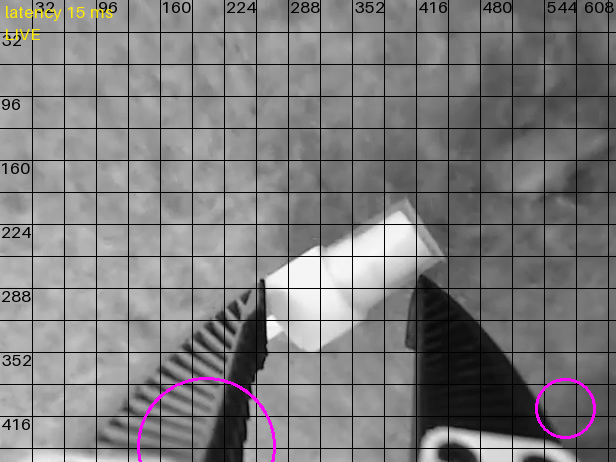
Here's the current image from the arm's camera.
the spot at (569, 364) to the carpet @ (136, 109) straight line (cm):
13.1
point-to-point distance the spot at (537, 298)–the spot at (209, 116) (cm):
9.6
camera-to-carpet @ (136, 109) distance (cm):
12.9
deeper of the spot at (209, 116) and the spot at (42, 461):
spot at (209, 116)
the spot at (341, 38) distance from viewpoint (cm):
11.6
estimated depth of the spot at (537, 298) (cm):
12.4
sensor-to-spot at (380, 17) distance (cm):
11.4
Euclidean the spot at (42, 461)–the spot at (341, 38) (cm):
10.2
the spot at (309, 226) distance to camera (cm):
12.9
